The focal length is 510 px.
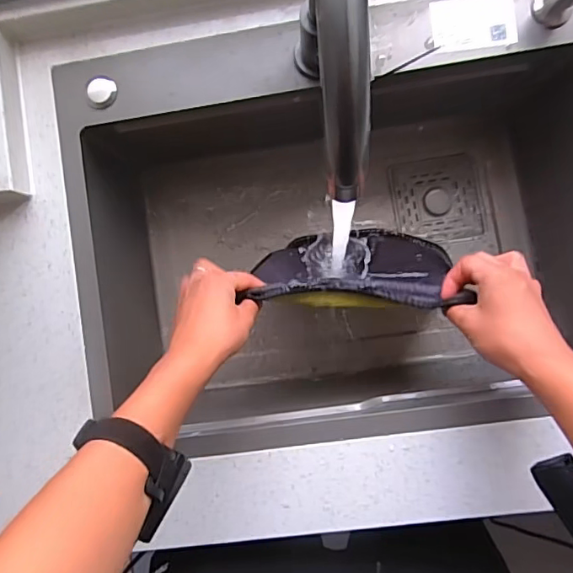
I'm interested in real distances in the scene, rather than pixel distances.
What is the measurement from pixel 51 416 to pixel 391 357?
0.44 metres

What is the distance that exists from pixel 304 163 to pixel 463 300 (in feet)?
1.07

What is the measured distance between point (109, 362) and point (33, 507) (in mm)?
243

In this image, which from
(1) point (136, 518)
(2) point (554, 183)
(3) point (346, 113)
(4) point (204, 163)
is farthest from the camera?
(4) point (204, 163)

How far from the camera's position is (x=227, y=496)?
558mm

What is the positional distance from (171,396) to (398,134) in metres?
0.53

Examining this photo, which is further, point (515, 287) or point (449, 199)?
point (449, 199)

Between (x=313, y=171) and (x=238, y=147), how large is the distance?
0.12 m

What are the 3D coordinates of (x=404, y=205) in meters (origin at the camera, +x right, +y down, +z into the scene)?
(0.174, -0.121, 0.760)

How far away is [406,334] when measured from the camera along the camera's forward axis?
28.88 inches

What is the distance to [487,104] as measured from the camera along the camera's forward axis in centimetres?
73.9

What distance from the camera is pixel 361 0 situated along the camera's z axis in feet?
0.70

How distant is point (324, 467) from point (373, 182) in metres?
0.41

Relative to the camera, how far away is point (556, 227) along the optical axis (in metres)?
0.67

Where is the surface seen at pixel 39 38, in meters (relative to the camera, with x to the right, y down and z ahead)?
(-0.280, -0.281, 0.546)

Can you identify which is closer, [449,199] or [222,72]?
[222,72]

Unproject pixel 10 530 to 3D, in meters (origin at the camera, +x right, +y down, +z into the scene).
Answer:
(-0.169, 0.148, 0.318)

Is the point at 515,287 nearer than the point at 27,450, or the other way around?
the point at 515,287

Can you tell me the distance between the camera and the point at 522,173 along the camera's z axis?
0.73 m

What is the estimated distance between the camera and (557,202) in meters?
0.66

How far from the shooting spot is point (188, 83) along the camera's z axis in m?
0.55

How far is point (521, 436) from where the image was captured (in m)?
0.54

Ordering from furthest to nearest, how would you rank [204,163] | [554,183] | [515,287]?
[204,163]
[554,183]
[515,287]
